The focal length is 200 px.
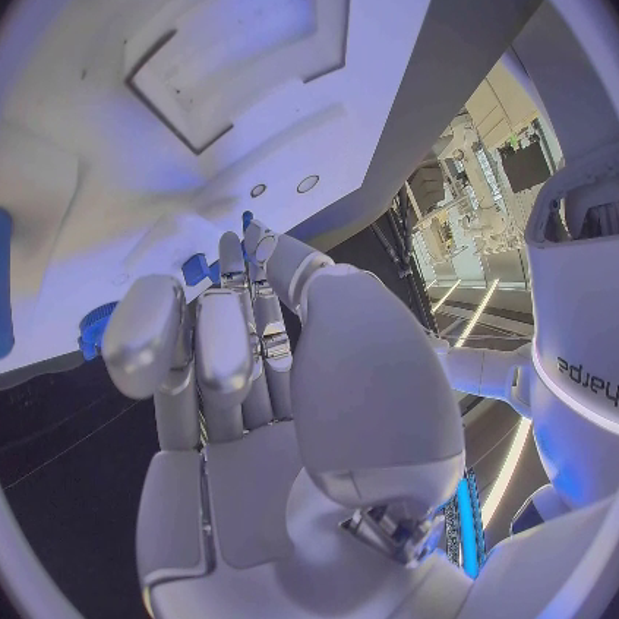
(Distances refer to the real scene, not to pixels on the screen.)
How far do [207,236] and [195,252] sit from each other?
0.066 ft

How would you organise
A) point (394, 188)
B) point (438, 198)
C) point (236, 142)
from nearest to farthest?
point (236, 142) → point (394, 188) → point (438, 198)

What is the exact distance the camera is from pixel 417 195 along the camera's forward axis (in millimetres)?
1704

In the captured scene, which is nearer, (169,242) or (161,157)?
(161,157)

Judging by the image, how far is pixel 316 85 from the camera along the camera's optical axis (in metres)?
0.08

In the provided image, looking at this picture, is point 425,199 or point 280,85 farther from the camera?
point 425,199

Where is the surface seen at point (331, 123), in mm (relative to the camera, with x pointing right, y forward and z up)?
(15, 111, 102)

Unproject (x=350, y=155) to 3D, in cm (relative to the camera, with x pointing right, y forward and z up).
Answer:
(4.0, 16.4, 11.8)

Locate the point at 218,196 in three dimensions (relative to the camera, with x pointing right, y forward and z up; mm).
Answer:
(-61, 116, 61)

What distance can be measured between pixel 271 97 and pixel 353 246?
2.120ft

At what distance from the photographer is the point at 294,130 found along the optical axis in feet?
0.33

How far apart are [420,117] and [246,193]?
0.19 m

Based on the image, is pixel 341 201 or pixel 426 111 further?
pixel 341 201

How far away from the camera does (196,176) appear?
0.294ft

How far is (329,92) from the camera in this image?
0.09m

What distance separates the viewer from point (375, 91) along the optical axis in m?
0.10

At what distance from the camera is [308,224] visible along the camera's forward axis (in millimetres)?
294

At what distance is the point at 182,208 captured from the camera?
10.3 cm

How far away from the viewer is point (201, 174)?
0.09 metres

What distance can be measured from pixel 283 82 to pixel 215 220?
0.323 feet

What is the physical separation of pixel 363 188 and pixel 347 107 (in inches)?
7.42

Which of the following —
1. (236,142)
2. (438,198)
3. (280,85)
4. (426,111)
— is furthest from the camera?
(438,198)

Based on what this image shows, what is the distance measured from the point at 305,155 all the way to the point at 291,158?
12 mm
